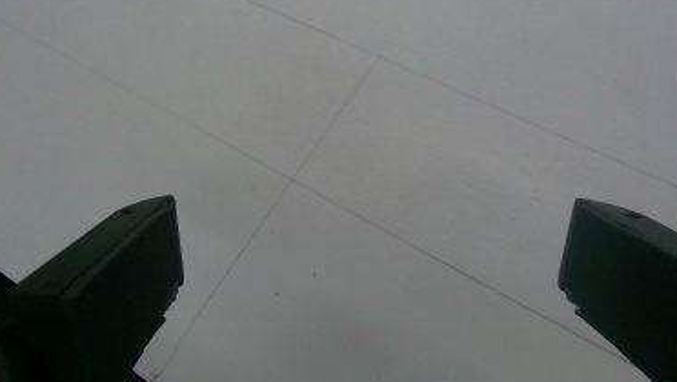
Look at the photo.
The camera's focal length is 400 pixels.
Determine the distance from the point at (461, 171) to the point at (235, 148). Answer in inches. Answer in a sentence.
Answer:
That's roughly 4.7 inches.
Which one is farther, camera-wise: the point at (461, 171) or the point at (424, 331)? Answer in a sentence.
Answer:
It's the point at (461, 171).
Hey, which is nearer the camera, the point at (235, 148) or the point at (581, 233)? Answer in a sentence.
Answer:
The nearer one is the point at (581, 233).
From this vantage point, how far off is the point at (313, 117) (inches)? Tell me briefly.
Answer:
8.5 inches.
need distance the point at (24, 259) to the point at (581, 233)
Answer in inches. Answer in a sentence.
Answer:
I'd say 8.9 inches.
Is the distance from the camera to the point at (24, 259) greater than the distance to the point at (173, 19)? (yes/no)
Answer:
No
Work out how far the point at (173, 19) is from the point at (313, 117). Answer in inches. Tell me briefly.
Answer:
Around 4.6 inches, point to point.
